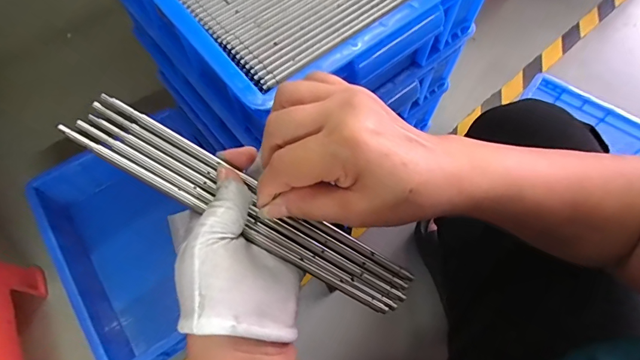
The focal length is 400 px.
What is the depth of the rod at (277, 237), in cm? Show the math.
Endpoints: (89, 116), (404, 295)
True size ≈ 25.7 cm
Apparent size = sqrt((404 - 89)^2 + (295 - 116)^2) = 362 px
Distance = focal length * true size / apparent size = 400 * 25.7 / 362 = 28.4 cm
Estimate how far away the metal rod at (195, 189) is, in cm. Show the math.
Endpoints: (88, 116), (405, 297)
True size ≈ 25.0 cm
Apparent size = sqrt((405 - 88)^2 + (297 - 116)^2) = 365 px
Distance = focal length * true size / apparent size = 400 * 25.0 / 365 = 27.4 cm
